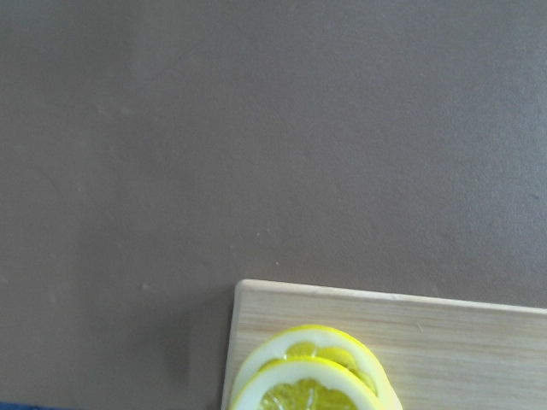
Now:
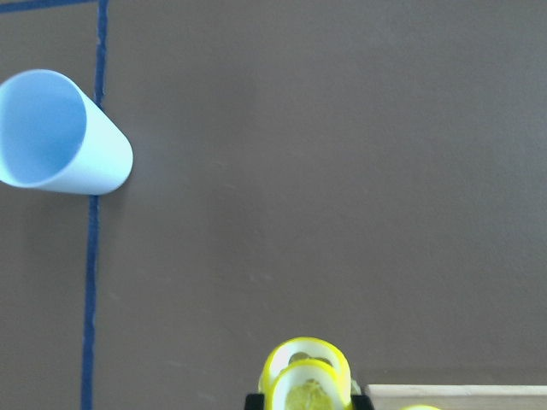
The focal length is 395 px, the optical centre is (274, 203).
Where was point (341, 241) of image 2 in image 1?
[244, 72]
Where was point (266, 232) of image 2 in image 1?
[136, 49]
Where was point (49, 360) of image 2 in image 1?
out of view
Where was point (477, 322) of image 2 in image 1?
[426, 205]
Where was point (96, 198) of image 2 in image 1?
out of view
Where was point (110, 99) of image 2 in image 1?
out of view
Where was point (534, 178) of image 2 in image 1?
[532, 17]
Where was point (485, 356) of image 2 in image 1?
[431, 256]
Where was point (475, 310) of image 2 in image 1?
[426, 188]
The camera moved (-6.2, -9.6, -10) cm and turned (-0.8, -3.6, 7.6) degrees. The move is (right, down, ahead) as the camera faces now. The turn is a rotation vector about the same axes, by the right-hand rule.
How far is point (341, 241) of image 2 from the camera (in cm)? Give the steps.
Match in image 1: (244, 72)
Lens distortion: small
Without the rotation = (244, 72) rotated by (0.8, 3.6, -7.6) degrees = (251, 70)
Disparity in y = 70 - 241 = -171 px
Pixels from centre = 70 - 203 = -133 px
Depth = (focal length * move down - pixels from centre * move ahead) / disparity = (395 * (-9.6) - (-133) * (-10)) / (-171) = (-3792 - 1330) / (-171) = -5122 / (-171) = 30.0 cm
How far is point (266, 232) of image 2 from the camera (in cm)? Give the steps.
Match in image 1: (136, 49)
Lens distortion: small
Without the rotation = (136, 49) rotated by (0.8, 3.6, -7.6) degrees = (144, 64)
Disparity in y = 64 - 232 = -168 px
Pixels from centre = 64 - 203 = -139 px
Depth = (focal length * move down - pixels from centre * move ahead) / disparity = (395 * (-9.6) - (-139) * (-10)) / (-168) = (-3792 - 1390) / (-168) = -5182 / (-168) = 30.8 cm
